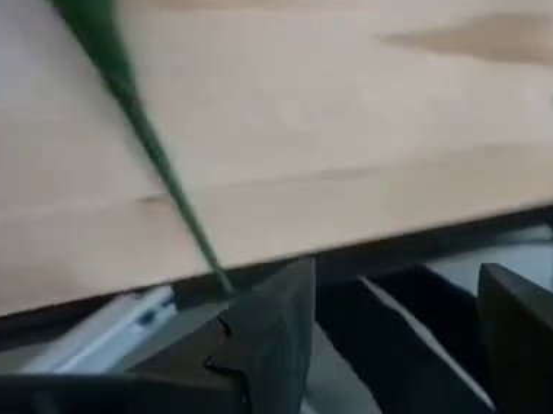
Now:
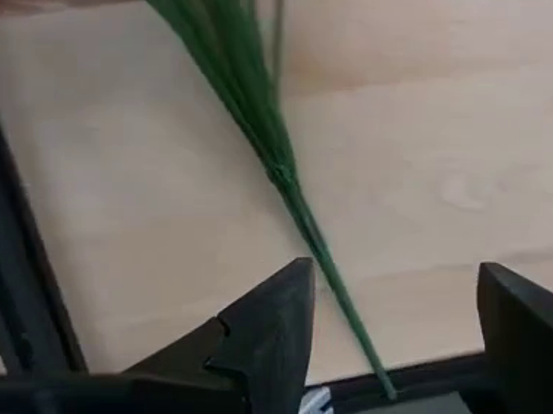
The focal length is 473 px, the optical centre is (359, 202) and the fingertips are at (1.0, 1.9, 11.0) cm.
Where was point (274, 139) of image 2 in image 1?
[113, 53]
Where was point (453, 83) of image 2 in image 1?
[283, 15]
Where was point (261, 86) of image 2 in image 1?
out of view
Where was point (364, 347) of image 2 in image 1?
[204, 250]
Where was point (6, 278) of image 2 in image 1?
out of view
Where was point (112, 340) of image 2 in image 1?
out of view
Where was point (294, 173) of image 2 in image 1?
[134, 87]
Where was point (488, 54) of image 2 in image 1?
out of view
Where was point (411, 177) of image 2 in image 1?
[246, 98]
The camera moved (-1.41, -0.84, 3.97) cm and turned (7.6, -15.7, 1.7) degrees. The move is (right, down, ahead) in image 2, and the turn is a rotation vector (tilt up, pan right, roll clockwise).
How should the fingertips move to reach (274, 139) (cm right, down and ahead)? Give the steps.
In image 1: (113, 53)
Lens distortion: small, but the shift is too small to rely on once the turn is undone
Depth ~ 19.7 cm
Right of the camera = (x - centre x) * depth / focal length = (274 - 359) * 19.7 / 473 = -3.5 cm
Down from the camera = (y - centre y) * depth / focal length = (139 - 202) * 19.7 / 473 = -2.6 cm
From the fingertips = (right, down, depth) - fingertips = (-3.5, -2.6, 19.7) - (1.0, 1.9, 11.0) = (-4.5, -4.5, 8.7) cm
If I closed now, would that point be between the fingertips? no
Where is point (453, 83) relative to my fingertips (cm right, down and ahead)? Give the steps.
In image 1: (283, 15)
Lens distortion: small
Corrected for the turn = (283, 15) rotated by (-7.6, 15.7, -1.7) degrees = (410, 86)
Disparity in x = 410 - 453 = -43 px
Pixels from centre = 410 - 359 = 51 px
Depth = (focal length * move right - pixels from centre * move ahead) / disparity = (473 * (-1.41) - 51 * 3.97) / (-43) = (-666.93 - 202.47) / (-43) = -869.4 / (-43) = 20.2 cm
Right of the camera = (x - centre x) * depth / focal length = (453 - 359) * 20.2 / 473 = 4.0 cm
Down from the camera = (y - centre y) * depth / focal length = (83 - 202) * 20.2 / 473 = -5.1 cm
From the fingertips = (right, down, depth) - fingertips = (4.0, -5.1, 20.2) - (1.0, 1.9, 11.0) = (3.0, -7.0, 9.2) cm
If I closed now, would that point be between the fingertips? no
